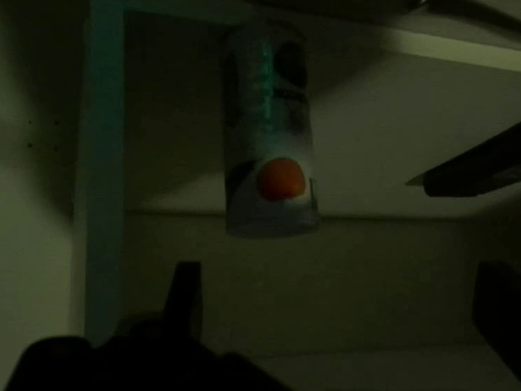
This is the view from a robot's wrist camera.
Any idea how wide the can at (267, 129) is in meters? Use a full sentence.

The can at (267, 129) has a width of 0.037m.

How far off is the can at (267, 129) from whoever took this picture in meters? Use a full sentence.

From where the picture was taken, the can at (267, 129) is about 0.209m away.

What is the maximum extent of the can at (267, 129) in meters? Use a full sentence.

At full length, the can at (267, 129) measures close to 0.093m.

